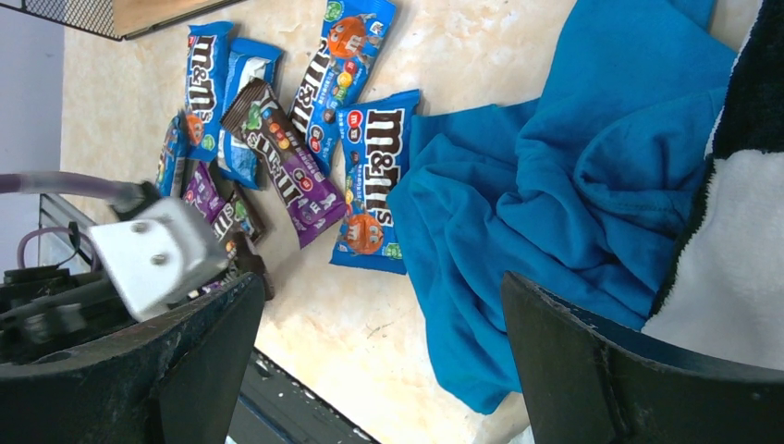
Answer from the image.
Q: lateral offset of the loose candy bags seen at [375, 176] from the end effector's fingertips.
0.8 cm left
Robot self-check: advance 5 cm in gripper direction; still short of the loose candy bags?
A) Yes
B) No
A
